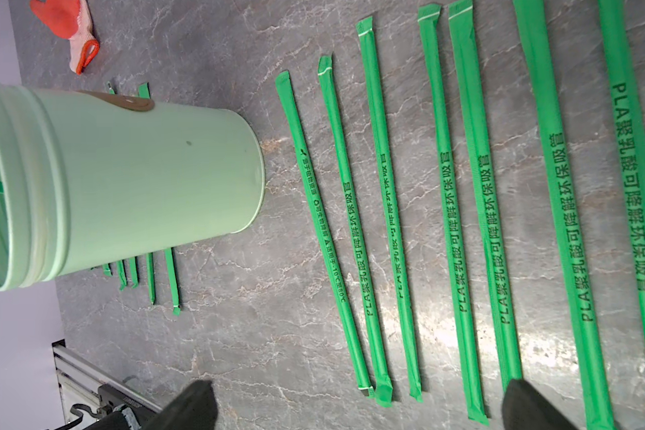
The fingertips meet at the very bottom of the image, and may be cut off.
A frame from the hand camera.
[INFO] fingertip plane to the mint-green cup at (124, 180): 11.9cm
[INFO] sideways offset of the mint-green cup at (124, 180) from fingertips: 13.6cm left
